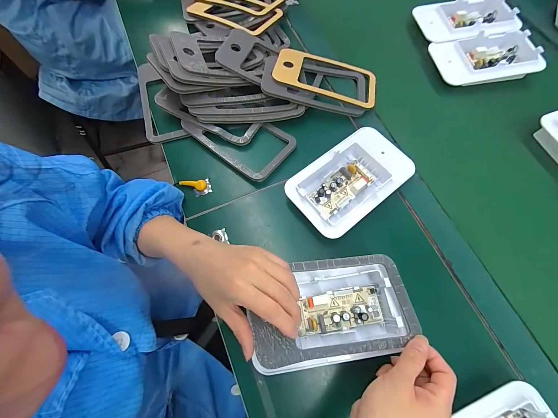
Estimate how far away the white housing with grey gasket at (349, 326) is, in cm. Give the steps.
Endpoints: (250, 325), (409, 297)
Physical size ≈ 18.4 cm
Size in pixels = √((409 − 250)² + (325 − 297)²) = 161 px
Focal length ≈ 260 px
Distance from the camera = focal length × physical size / size in pixels = 260 × 18.4 / 161 = 29.7 cm
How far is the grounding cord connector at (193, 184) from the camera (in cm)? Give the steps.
Endpoints: (178, 185), (207, 183)
Physical size ≈ 4.1 cm
Size in pixels = √((207 − 178)² + (185 − 183)²) = 29 px
Distance from the camera = focal length × physical size / size in pixels = 260 × 4.1 / 29 = 36.8 cm
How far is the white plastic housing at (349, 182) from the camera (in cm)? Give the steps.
Endpoints: (306, 217), (392, 143)
Physical size ≈ 16.2 cm
Size in pixels = √((392 − 306)² + (217 − 143)²) = 113 px
Distance from the camera = focal length × physical size / size in pixels = 260 × 16.2 / 113 = 37.3 cm
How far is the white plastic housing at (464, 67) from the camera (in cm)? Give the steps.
Endpoints: (434, 64), (543, 49)
Physical size ≈ 19.5 cm
Size in pixels = √((543 − 434)² + (64 − 49)²) = 110 px
Distance from the camera = focal length × physical size / size in pixels = 260 × 19.5 / 110 = 46.1 cm
